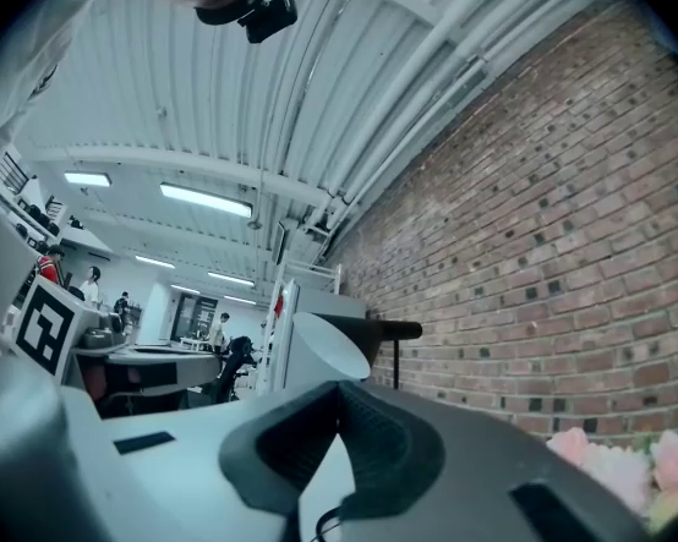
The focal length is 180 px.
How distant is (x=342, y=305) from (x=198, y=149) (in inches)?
91.53

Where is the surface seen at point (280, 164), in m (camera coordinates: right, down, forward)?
(-0.643, -1.194, 1.895)

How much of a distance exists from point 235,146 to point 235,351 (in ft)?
6.72

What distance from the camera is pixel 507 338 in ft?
1.56

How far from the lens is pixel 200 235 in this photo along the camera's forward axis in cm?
320.3

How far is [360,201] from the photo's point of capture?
2.11 m

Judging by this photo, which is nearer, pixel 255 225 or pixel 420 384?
pixel 420 384

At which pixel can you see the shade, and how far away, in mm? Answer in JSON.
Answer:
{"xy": [337, 345], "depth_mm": 259}

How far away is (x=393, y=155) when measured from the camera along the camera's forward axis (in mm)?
1267

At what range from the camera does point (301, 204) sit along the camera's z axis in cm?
245.6

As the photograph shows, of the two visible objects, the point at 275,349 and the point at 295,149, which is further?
the point at 295,149

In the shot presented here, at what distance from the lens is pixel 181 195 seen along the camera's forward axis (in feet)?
5.69

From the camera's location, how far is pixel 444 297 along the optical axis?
30.73 inches

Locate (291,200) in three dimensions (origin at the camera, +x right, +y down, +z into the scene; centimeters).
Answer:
(-62.5, -95.2, 238.2)

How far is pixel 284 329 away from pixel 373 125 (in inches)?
57.19

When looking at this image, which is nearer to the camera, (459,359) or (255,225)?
(459,359)

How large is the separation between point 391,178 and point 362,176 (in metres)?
0.28

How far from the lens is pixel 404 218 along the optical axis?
1251 millimetres
